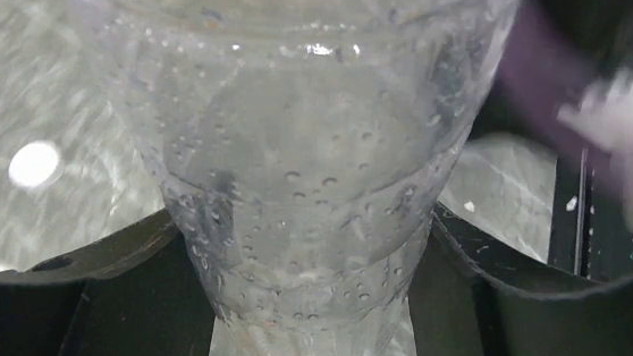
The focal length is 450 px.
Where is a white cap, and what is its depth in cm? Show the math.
Position in the image: (34, 164)
Edge pixels: (9, 164), (61, 164)
Span in the image = 61 - 9 = 52 px
True span: about 4.5 cm
Depth = focal length * true span / span in the image = 450 * 4.5 / 52 = 38.9 cm
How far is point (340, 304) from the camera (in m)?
0.101
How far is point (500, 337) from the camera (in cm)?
6.3
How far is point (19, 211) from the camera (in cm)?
36.5
